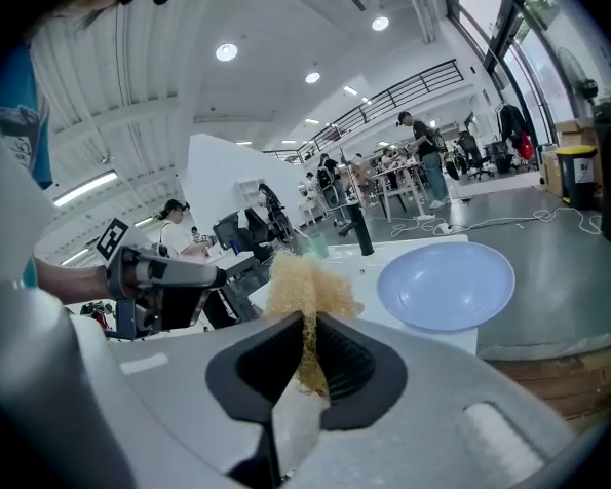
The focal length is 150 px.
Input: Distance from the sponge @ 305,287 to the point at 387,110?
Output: Roughly 6.72m.
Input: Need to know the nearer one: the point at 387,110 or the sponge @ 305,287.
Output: The sponge @ 305,287, it seems.
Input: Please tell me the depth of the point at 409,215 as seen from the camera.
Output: Roughly 2.02m from the viewpoint.
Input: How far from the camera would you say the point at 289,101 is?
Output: I'd estimate 5.01m.
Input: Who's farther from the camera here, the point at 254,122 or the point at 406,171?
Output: That's the point at 254,122.
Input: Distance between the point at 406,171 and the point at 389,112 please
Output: Around 4.42m, point to point.
